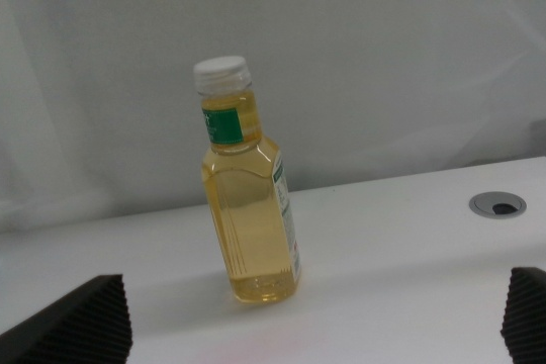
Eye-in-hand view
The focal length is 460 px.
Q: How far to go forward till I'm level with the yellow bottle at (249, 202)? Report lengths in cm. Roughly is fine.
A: about 22 cm
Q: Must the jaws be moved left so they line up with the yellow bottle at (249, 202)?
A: yep
